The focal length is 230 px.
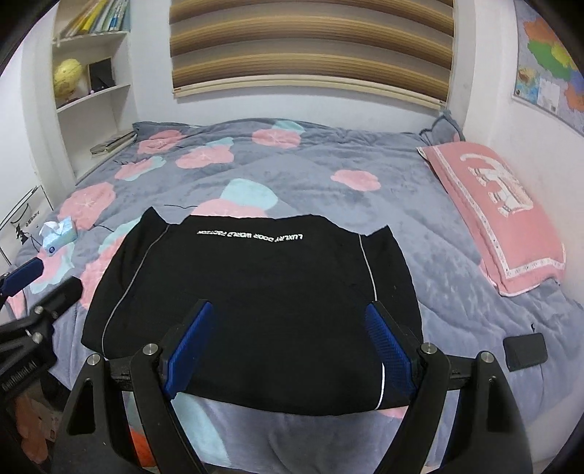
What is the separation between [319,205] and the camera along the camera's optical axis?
1.585 feet

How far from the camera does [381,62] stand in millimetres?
641

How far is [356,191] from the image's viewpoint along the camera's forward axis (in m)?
0.532

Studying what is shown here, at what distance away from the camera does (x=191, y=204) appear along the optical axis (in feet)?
1.619

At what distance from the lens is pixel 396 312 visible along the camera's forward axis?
25.0 cm

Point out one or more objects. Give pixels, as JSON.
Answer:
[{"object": "pink pillow", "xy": [496, 215]}]

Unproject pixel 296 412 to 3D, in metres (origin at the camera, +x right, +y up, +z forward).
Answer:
(0.004, -0.160, 0.165)

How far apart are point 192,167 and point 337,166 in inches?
18.32

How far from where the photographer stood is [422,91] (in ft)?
2.245

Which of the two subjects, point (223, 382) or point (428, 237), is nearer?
point (223, 382)

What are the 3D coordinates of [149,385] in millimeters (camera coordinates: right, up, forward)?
(-46, -46, 50)

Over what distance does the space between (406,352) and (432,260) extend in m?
0.338

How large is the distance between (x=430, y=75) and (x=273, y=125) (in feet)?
2.497

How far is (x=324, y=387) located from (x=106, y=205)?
2.444ft

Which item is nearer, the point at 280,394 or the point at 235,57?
the point at 280,394

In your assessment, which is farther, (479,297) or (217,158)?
(217,158)

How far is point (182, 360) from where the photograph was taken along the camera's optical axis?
7.0 cm

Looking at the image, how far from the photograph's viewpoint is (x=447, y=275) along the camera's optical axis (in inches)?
12.07
